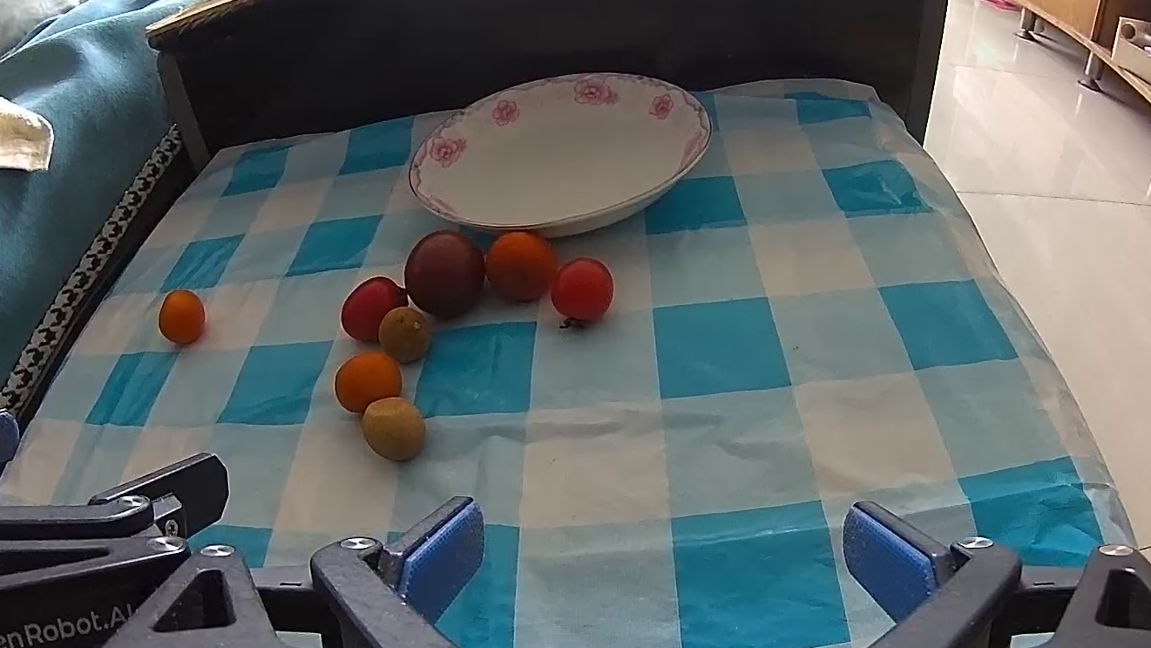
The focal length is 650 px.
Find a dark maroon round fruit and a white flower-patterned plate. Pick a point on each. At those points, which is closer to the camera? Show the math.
Dark maroon round fruit: at (444, 274), depth ≈ 29.4 cm
White flower-patterned plate: at (560, 155), depth ≈ 39.7 cm
Compare the depths: 29.4 < 39.7
Closer to the camera: dark maroon round fruit
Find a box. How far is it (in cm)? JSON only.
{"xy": [1136, 33], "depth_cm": 100.2}
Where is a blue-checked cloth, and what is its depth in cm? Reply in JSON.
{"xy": [812, 340], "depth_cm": 28.5}
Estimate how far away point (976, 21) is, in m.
1.632
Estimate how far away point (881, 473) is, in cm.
23.4
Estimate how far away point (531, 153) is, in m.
0.400
